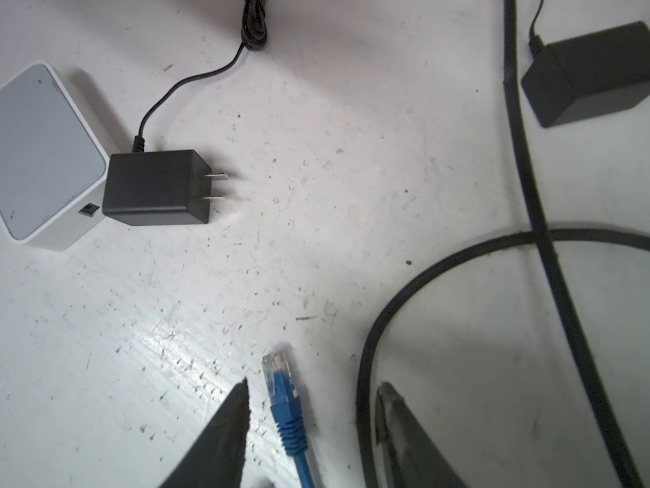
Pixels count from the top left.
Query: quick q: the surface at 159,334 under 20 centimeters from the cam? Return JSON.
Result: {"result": true}
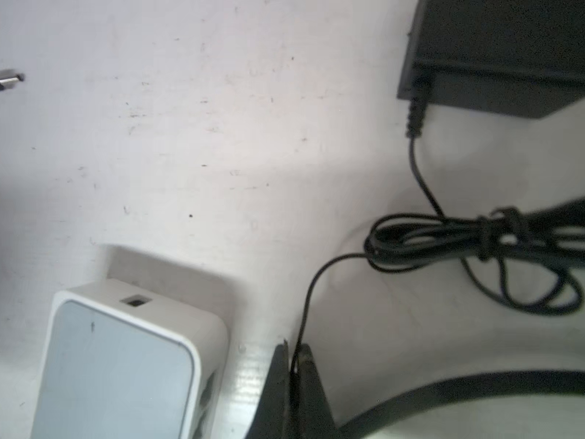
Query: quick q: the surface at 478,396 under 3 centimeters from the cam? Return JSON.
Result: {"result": false}
